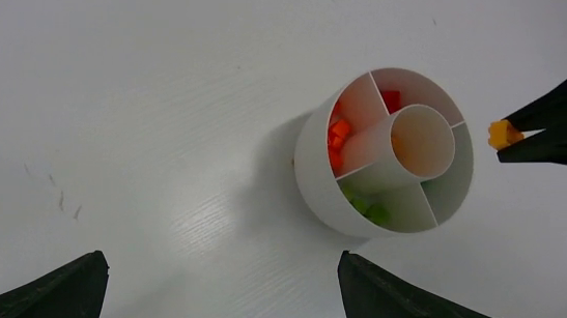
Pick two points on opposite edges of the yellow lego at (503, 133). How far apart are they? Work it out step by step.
Physical span ~ 1.7 cm
Opposite edges: (497, 121), (509, 145)
Span in pixels = sqrt((509 - 497)**2 + (145 - 121)**2) = 27 px
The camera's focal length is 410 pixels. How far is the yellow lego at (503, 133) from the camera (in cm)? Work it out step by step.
Distance from the camera = focal length * physical span / span in pixels = 410 * 1.7 / 27 = 25.8 cm
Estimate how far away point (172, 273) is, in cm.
37.7
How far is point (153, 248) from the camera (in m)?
0.38
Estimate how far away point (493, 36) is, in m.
0.51
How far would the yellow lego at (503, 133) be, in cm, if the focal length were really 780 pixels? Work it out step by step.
Distance from the camera = focal length * physical span / span in pixels = 780 * 1.7 / 27 = 49.1 cm
